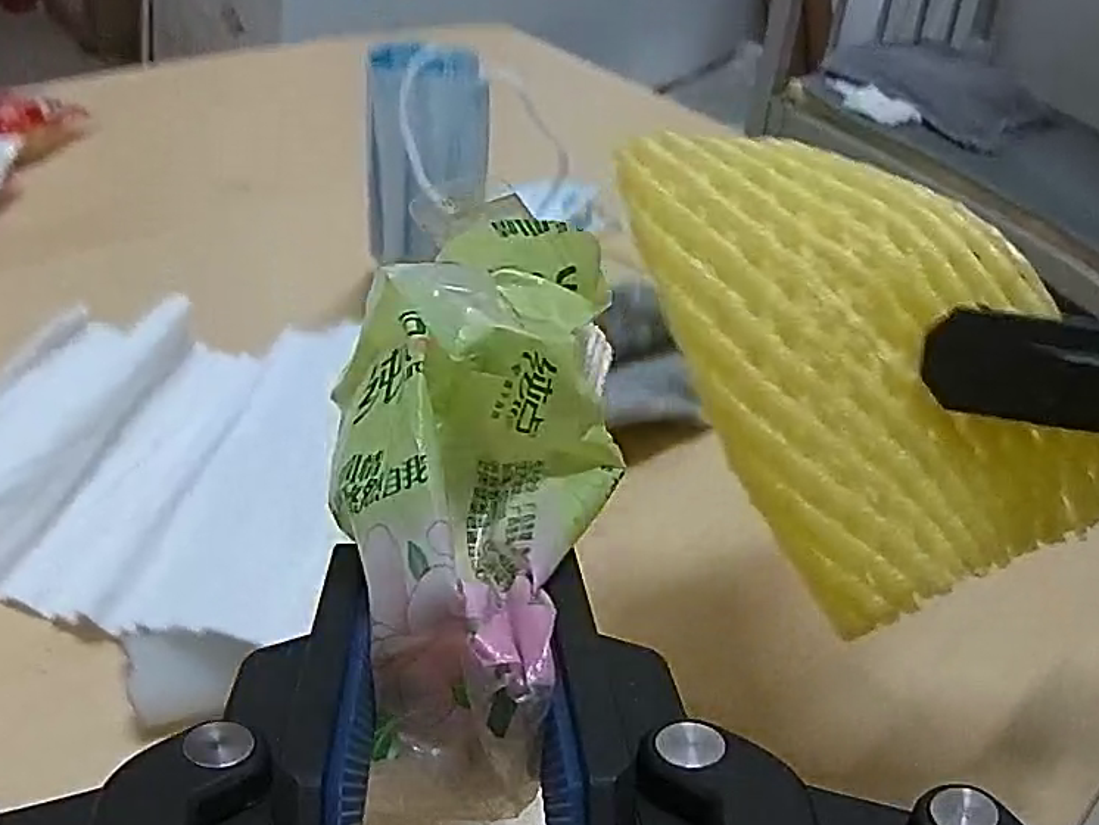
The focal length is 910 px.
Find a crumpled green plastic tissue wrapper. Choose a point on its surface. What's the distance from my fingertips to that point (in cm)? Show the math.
Where the fingertips would meet: pixel (446, 574), depth ≈ 13.1 cm
Crumpled green plastic tissue wrapper: pixel (478, 411), depth ≈ 11.6 cm
Forward = object depth − fingertip depth = 11.6 − 13.1 = -1.5 cm
Right of the fingertips ≈ 0.4 cm
Down from the fingertips ≈ -2.5 cm
Straight-line distance = √(forward² + right² + down²) = √((-1.5)² + 0.4² + (-2.5)²) = 2.9 cm
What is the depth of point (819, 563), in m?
0.154
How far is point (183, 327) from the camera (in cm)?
28.5
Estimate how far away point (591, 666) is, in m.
0.093
